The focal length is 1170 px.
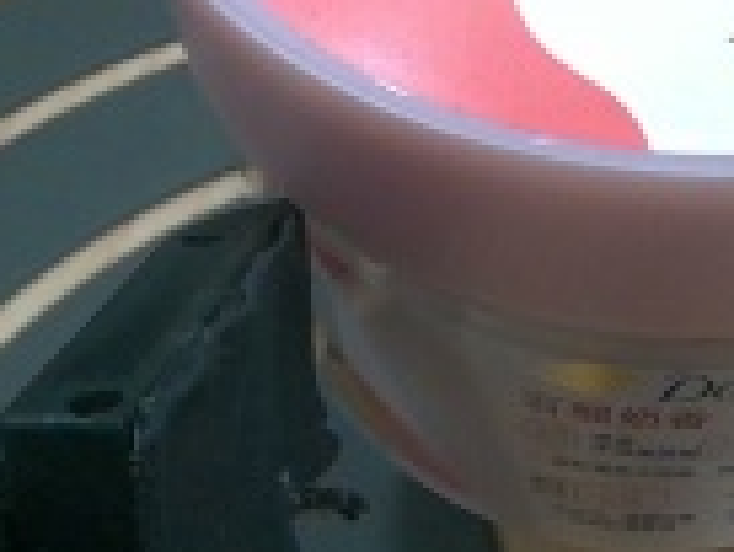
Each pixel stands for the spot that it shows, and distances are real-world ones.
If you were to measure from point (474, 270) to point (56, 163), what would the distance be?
0.549 feet

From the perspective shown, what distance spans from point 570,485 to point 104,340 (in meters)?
0.045

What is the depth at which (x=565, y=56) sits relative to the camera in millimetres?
73

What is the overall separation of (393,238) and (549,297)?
0.040 feet

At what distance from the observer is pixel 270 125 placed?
0.286 feet

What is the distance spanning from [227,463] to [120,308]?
0.044 feet

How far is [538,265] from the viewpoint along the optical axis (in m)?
0.078

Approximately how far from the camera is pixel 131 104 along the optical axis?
0.790 ft

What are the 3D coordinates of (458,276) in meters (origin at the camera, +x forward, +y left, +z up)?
(0.084, -0.007, 0.000)

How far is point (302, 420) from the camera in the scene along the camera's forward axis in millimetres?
94

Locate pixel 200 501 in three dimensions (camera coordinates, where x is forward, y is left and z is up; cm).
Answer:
(7.7, 1.0, -1.4)

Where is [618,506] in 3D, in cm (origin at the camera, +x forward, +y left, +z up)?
(10.6, -2.3, -2.1)

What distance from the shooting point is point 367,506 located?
18.2 cm

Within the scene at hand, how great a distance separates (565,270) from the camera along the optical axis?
0.077 metres

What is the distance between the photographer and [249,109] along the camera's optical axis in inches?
3.49

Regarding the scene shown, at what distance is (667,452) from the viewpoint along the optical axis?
0.095 meters
